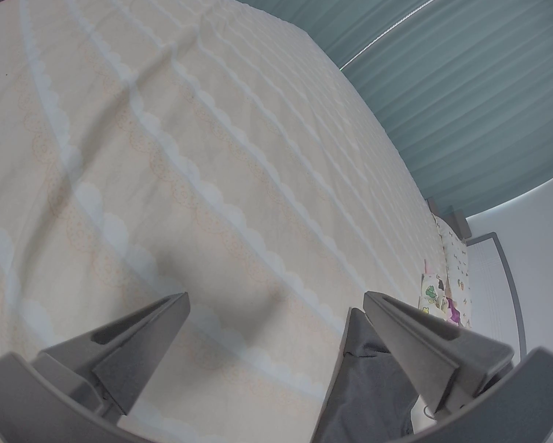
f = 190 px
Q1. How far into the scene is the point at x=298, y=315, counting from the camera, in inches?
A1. Approx. 6.7 in

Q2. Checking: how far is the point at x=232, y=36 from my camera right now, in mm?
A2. Approx. 258 mm

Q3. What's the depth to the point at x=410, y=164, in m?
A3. Approx. 1.309 m

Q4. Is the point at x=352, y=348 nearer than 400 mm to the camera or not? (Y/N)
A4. Y

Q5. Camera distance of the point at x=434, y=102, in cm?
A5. Approx. 93.5 cm

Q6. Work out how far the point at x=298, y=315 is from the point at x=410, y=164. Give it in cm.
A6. Approx. 165.0 cm

